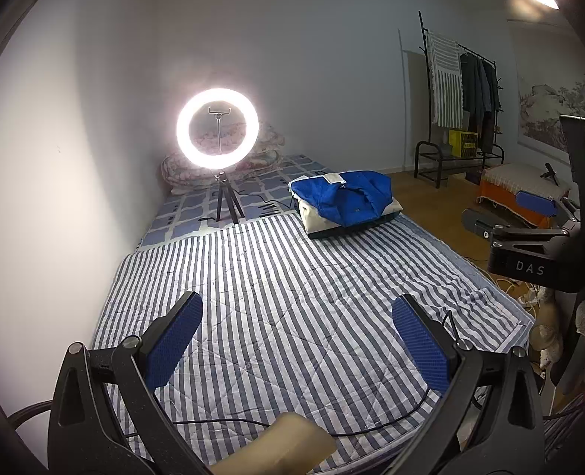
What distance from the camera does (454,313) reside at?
1.135 feet

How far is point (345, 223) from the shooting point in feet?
1.953

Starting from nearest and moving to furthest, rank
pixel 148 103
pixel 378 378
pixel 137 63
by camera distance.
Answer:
pixel 378 378 → pixel 137 63 → pixel 148 103

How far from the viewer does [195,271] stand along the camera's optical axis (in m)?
0.594

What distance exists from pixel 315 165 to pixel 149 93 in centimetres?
129.2

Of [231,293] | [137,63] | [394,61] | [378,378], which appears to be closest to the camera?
[378,378]

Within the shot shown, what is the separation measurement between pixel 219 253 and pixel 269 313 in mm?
294

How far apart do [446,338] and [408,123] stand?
2636 millimetres

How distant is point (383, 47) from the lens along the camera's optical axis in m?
1.523

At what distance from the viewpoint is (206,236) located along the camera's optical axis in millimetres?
753

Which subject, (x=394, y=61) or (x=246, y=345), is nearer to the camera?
(x=246, y=345)

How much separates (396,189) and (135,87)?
2.150 m

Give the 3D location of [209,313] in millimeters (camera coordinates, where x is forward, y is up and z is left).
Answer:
(456, -168, 181)

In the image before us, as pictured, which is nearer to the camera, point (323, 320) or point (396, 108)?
point (323, 320)

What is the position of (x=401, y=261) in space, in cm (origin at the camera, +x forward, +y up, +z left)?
(52.7, -6.2, -27.4)

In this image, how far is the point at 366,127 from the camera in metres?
1.951

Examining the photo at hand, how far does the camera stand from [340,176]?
0.750 meters

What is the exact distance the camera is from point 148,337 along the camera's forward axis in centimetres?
7.3

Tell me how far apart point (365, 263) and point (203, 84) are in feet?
5.492

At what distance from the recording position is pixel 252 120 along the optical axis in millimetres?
656

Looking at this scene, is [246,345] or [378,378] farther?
[246,345]

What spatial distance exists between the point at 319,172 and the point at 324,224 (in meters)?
0.774

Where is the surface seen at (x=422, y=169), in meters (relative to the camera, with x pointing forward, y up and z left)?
(2.181, 0.756, -1.462)
